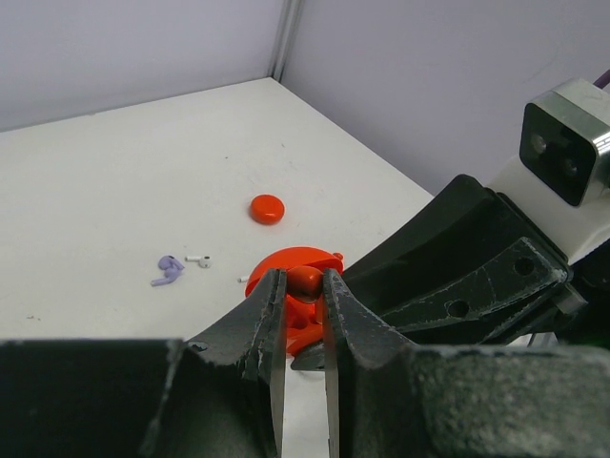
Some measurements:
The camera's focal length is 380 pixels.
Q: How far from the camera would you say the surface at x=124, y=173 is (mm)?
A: 518 millimeters.
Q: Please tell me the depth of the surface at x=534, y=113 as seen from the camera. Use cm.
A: 16.2 centimeters.
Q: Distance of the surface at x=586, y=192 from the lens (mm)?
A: 156 millimeters.
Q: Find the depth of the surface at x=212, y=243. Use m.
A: 0.480 meters.
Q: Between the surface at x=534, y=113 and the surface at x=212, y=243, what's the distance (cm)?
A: 39.2 centimeters.
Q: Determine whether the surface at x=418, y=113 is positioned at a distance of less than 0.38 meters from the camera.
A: No.
